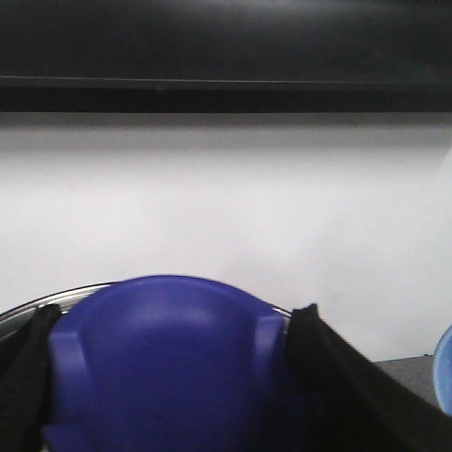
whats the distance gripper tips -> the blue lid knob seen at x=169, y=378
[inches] Roughly 0.4 in.
